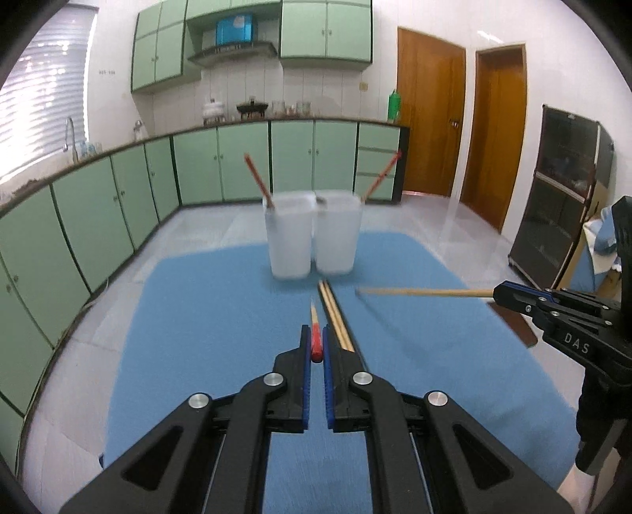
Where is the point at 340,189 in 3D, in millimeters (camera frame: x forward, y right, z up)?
(2035, 218, 695)

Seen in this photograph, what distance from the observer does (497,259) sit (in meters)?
1.43

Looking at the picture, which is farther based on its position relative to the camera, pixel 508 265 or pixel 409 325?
pixel 508 265

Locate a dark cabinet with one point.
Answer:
[565, 190]

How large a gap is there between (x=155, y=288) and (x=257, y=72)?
2432mm

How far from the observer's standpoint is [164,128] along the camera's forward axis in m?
1.96

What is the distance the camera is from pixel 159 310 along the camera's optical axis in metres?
0.32

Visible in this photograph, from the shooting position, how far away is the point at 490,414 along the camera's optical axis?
189mm

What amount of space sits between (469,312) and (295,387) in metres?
0.37

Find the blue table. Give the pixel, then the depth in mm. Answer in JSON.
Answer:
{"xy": [190, 316], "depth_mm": 316}

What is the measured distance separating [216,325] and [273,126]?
6.111 feet

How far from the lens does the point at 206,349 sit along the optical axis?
0.27 m

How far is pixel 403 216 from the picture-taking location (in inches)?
75.99

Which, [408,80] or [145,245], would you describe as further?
[408,80]

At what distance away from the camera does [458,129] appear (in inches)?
82.17

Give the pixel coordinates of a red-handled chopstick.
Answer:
(316,340)

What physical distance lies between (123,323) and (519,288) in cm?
133.3

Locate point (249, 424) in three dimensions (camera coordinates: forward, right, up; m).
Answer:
(0.052, -0.017, -0.041)

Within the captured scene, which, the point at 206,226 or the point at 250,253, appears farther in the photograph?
the point at 206,226

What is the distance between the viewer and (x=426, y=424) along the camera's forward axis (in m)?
0.06
